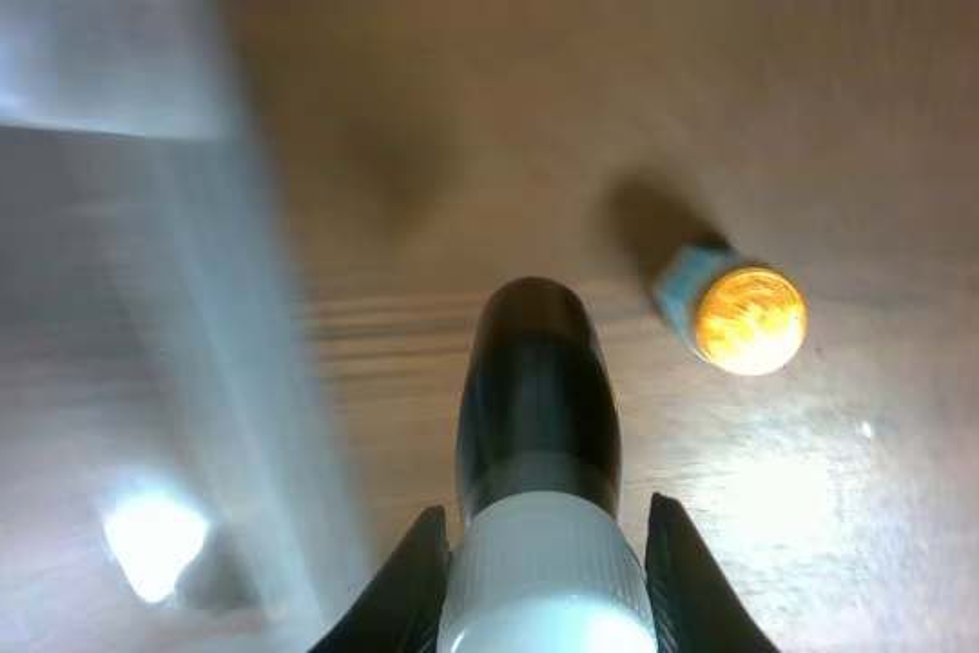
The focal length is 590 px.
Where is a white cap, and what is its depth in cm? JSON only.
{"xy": [548, 590], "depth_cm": 7.3}
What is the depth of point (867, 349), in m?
0.263
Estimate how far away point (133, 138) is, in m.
0.228
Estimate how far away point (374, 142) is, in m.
0.232
